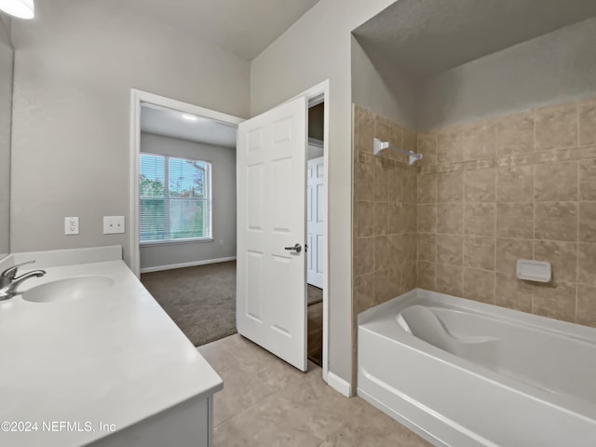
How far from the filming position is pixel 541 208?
1.65 m

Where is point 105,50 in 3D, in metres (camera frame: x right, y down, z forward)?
(-1.28, -1.15, 1.73)

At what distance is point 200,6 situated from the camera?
5.99 ft

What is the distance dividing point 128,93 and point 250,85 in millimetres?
1064

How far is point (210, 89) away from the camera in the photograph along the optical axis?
2.21 metres

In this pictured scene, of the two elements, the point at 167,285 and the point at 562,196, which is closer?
the point at 562,196

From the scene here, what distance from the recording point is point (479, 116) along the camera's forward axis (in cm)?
192

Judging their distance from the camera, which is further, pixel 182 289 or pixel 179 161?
pixel 179 161

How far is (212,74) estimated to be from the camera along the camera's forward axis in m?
2.23

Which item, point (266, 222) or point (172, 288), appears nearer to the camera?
point (266, 222)

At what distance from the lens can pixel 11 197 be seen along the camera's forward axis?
147 cm

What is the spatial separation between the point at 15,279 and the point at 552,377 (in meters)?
2.89

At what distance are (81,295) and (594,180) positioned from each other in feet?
9.44

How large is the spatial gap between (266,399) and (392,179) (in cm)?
171

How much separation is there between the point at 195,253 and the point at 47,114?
431 cm

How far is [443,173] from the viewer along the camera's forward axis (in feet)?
6.86

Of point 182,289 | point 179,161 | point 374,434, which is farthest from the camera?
point 179,161

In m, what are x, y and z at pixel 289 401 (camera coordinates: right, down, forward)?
(-0.05, 1.10, 1.61)

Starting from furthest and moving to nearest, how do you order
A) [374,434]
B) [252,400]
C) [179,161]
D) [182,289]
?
1. [179,161]
2. [182,289]
3. [252,400]
4. [374,434]

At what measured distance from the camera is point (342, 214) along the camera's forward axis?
5.45 ft

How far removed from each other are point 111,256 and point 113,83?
3.84 feet

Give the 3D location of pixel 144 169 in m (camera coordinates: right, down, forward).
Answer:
(-2.90, -1.01, 4.91)

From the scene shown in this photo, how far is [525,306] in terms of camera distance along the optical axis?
67.8 inches
